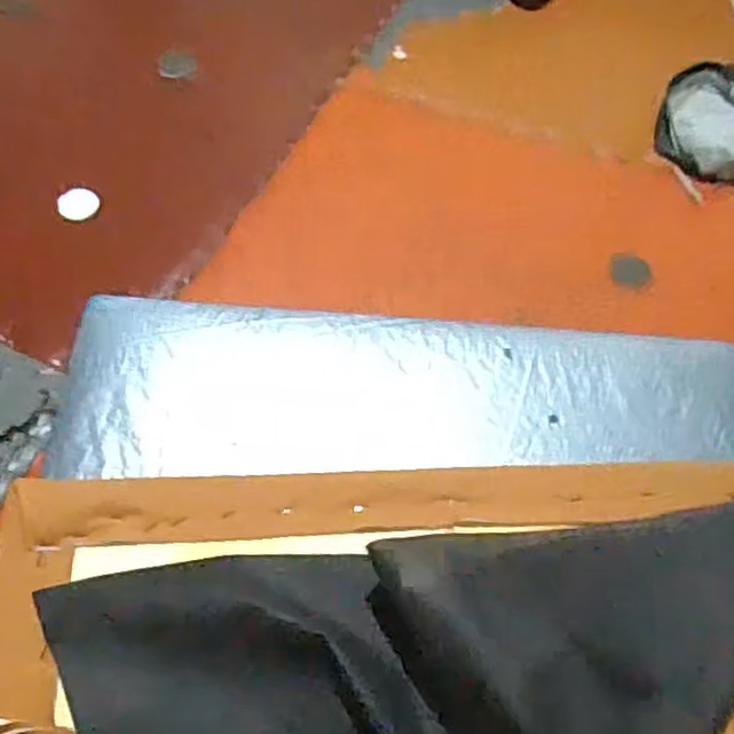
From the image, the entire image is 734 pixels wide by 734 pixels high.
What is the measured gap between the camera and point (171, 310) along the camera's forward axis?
0.638 meters

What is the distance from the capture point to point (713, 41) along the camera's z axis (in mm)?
1337

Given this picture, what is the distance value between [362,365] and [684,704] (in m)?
0.331

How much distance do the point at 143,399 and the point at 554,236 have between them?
2.192 ft

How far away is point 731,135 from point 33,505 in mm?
1037

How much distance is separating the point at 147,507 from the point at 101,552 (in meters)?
0.043

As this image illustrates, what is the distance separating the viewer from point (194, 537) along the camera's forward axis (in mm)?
530

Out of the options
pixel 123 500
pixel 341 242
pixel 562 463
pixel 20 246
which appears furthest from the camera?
pixel 20 246

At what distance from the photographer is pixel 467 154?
1.134 meters

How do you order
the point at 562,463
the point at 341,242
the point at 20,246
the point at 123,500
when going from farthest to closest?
the point at 20,246 > the point at 341,242 > the point at 562,463 > the point at 123,500

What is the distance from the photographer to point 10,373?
92.8 centimetres

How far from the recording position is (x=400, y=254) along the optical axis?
107.4cm

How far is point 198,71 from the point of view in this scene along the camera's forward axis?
1.328 metres

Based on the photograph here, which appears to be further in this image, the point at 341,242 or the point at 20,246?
the point at 20,246

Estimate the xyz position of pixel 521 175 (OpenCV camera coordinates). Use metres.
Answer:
(0.211, -0.257, 1.117)

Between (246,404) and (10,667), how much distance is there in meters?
0.254

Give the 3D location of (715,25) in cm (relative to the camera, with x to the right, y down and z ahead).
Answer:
(56.4, -54.6, 135.4)

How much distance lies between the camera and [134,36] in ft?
4.419

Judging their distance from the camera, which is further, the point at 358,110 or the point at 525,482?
the point at 358,110

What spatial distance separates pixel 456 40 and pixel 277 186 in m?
0.454

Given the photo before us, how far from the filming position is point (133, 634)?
512mm

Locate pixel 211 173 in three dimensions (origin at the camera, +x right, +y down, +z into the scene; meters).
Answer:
(-0.265, -0.312, 1.309)
